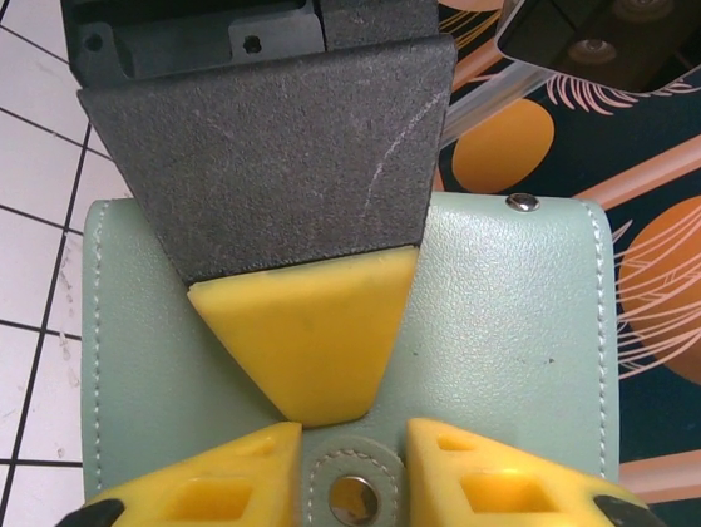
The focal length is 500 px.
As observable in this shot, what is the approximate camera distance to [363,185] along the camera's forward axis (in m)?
0.077

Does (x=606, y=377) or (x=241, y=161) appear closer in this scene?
(x=241, y=161)

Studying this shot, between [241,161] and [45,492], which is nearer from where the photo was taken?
[241,161]

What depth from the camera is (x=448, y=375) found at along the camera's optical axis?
96mm

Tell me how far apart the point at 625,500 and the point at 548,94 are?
33.05 inches

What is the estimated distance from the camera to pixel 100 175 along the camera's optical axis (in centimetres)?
49.2

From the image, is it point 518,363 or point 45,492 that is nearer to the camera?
point 518,363

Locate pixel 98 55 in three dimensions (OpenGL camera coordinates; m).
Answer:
(-0.042, 0.035, -0.081)

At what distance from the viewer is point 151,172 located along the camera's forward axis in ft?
0.246

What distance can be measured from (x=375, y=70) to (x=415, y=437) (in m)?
0.059

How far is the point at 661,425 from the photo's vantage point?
55.5 cm

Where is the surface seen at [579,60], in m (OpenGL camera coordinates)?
(0.052, 0.046, -0.112)

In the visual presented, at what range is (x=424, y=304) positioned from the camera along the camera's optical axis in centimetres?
9.7

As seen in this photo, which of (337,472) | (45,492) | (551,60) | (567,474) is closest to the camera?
(567,474)

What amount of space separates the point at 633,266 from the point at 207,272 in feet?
2.201

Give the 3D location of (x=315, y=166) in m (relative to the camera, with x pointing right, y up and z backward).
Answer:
(-0.005, 0.015, -0.076)

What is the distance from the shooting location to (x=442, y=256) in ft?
0.321

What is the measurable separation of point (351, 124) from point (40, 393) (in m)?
0.397

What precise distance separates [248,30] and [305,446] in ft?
0.246

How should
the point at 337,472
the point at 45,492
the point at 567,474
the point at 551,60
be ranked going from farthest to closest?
the point at 45,492, the point at 551,60, the point at 337,472, the point at 567,474

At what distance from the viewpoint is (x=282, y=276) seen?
2.94 inches

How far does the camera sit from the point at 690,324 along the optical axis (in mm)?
567
